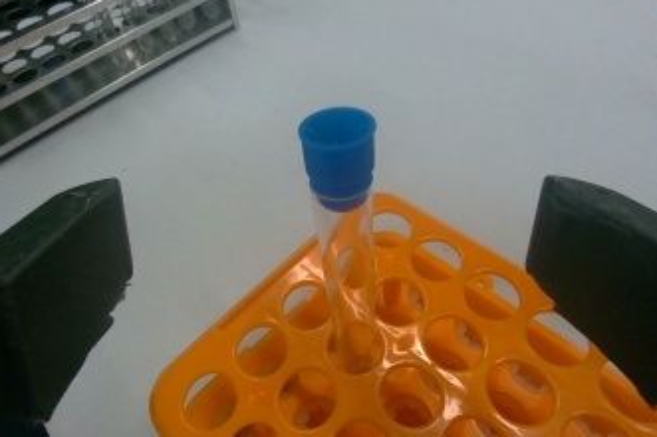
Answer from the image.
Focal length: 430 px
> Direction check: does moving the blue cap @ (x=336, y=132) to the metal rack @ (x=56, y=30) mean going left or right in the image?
Left.
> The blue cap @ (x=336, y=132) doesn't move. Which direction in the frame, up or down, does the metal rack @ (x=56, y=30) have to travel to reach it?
Down.
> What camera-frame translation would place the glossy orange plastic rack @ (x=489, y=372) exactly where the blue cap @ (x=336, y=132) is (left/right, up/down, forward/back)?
Left: 5.0 centimetres, then up: 6.7 centimetres, then back: 3.9 centimetres.
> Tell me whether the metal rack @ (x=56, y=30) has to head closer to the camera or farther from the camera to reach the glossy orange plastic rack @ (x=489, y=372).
Closer.
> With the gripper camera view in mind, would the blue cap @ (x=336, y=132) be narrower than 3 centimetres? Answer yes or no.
Yes.
